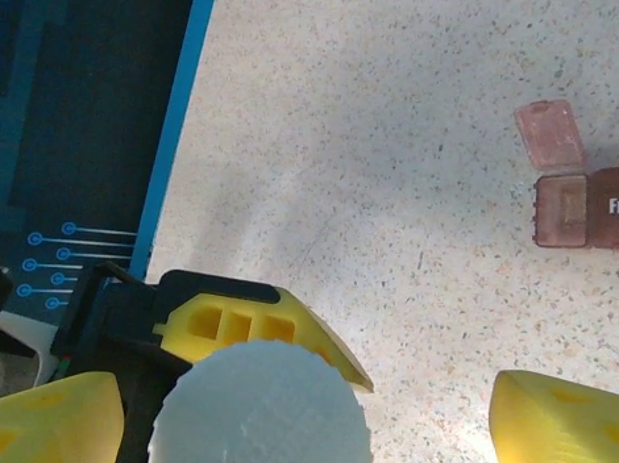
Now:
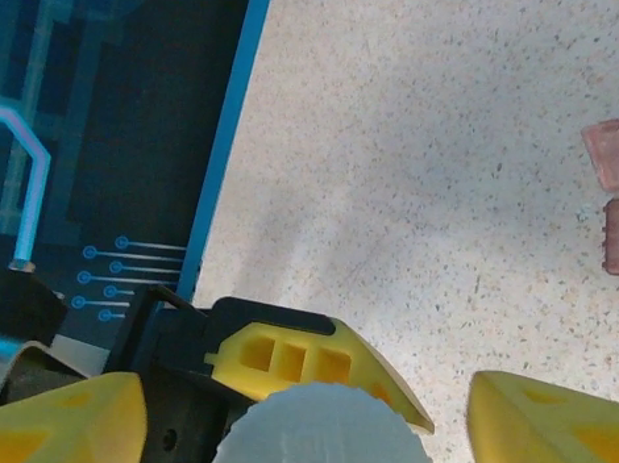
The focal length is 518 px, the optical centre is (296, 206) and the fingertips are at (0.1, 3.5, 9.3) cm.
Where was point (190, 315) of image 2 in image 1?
[138, 289]
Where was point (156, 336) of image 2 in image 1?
[104, 309]
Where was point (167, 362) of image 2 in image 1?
[116, 334]
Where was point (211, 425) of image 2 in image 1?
[161, 393]
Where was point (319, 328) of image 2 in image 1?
[264, 297]
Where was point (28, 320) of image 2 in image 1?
out of view
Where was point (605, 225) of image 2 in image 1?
[535, 201]
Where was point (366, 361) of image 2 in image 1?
[308, 324]
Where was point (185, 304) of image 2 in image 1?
[133, 279]
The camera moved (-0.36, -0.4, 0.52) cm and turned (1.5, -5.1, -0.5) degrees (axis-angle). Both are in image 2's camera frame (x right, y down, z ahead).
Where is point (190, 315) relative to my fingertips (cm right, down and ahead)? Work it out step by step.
Match in image 1: (138, 289)
Lens distortion: small
Corrected for the turn = (138, 289) rotated by (-1.5, 5.1, 0.5) degrees = (186, 300)
Shift in y = 300 − 315 = -15 px
Pixels from centre = 300 − 206 = 94 px
Depth = (focal length × move down − pixels from centre × move ahead) ÷ shift = (518 × (-0.4) − 94 × 0.52) ÷ (-15) = (-207.2 − 48.88) ÷ (-15) = -256.08 ÷ (-15) = 17.1 cm
Right of the camera = (x − centre x) × depth ÷ focal length = (190 − 296) × 17.1 ÷ 518 = -3.5 cm
Down from the camera = (y − centre y) × depth ÷ focal length = (315 − 206) × 17.1 ÷ 518 = 3.6 cm
Offset = (right, down, depth) − fingertips = (-3.5, 3.6, 17.1) − (0.1, 3.5, 9.3) = (-3.6, 0.1, 7.8) cm
If I closed now, would that point be between the fingertips? no
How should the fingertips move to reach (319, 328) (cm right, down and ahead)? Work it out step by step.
Match in image 1: (264, 297)
Lens distortion: small
Corrected for the turn = (264, 297) rotated by (-1.5, 5.1, 0.5) degrees = (309, 311)
Shift in y = 311 − 328 = -17 px
Pixels from centre = 311 − 206 = 105 px
Depth = (focal length × move down − pixels from centre × move ahead) ÷ shift = (518 × (-0.4) − 105 × 0.52) ÷ (-17) = (-207.2 − 54.6) ÷ (-17) = -261.8 ÷ (-17) = 15.4 cm
Right of the camera = (x − centre x) × depth ÷ focal length = (319 − 296) × 15.4 ÷ 518 = 0.7 cm
Down from the camera = (y − centre y) × depth ÷ focal length = (328 − 206) × 15.4 ÷ 518 = 3.6 cm
Offset = (right, down, depth) − fingertips = (0.7, 3.6, 15.4) − (0.1, 3.5, 9.3) = (0.6, 0.1, 6.1) cm
If I closed now, would that point be between the fingertips? no
